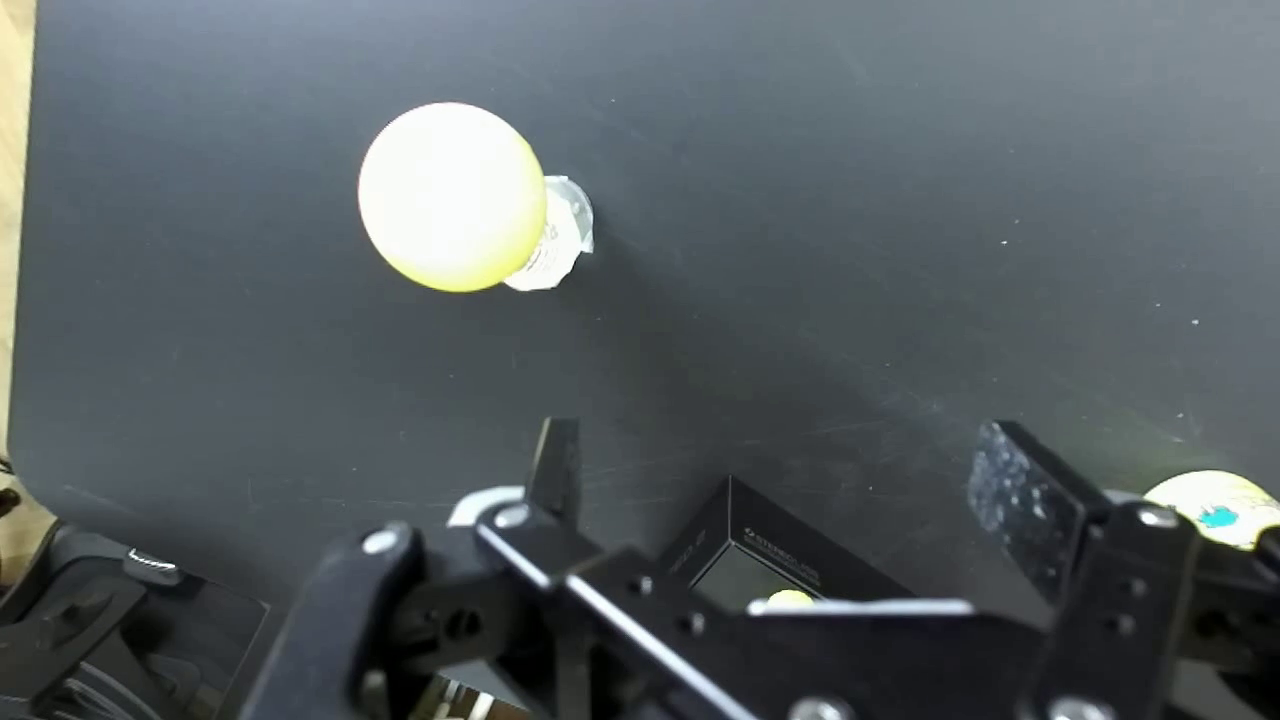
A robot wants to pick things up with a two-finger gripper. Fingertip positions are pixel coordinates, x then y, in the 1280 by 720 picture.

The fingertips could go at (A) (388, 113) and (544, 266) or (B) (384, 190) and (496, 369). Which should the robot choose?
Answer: A

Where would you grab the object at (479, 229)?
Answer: [[414, 89], [512, 293]]

